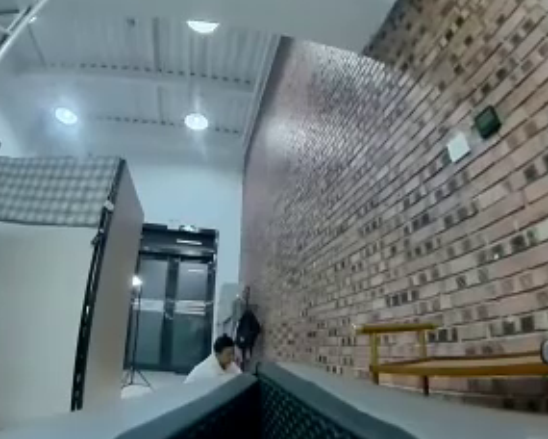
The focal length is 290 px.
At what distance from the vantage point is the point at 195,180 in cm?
695.9

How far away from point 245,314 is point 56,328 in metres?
2.685

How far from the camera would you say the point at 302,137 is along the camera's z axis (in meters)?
2.949

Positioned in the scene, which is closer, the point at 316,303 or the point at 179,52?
the point at 316,303

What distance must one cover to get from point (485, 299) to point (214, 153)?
23.510 feet

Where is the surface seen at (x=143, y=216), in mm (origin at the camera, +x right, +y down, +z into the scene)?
(-1150, -28, 2410)

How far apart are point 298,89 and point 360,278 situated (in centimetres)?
245.0

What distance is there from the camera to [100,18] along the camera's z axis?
425.3 centimetres

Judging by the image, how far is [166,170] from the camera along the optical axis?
6.848 meters

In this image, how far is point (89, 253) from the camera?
4.743ft

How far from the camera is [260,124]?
18.286ft

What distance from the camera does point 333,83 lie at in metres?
2.273

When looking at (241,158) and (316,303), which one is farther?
(241,158)

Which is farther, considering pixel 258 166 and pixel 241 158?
pixel 241 158

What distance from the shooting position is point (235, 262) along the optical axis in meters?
6.450

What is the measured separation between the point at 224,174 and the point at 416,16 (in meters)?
6.273

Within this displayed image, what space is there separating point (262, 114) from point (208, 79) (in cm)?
161.0

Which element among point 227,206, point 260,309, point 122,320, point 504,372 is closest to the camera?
point 504,372

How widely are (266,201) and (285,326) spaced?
6.809 feet

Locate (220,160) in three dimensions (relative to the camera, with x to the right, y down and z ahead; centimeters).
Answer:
(-137.5, -151.9, 730.8)

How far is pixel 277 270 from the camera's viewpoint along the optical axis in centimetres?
332.4

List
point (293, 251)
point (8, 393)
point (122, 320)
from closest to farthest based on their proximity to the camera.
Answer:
point (8, 393)
point (122, 320)
point (293, 251)

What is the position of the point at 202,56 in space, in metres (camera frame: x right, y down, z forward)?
(-1.415, -3.339, 5.399)
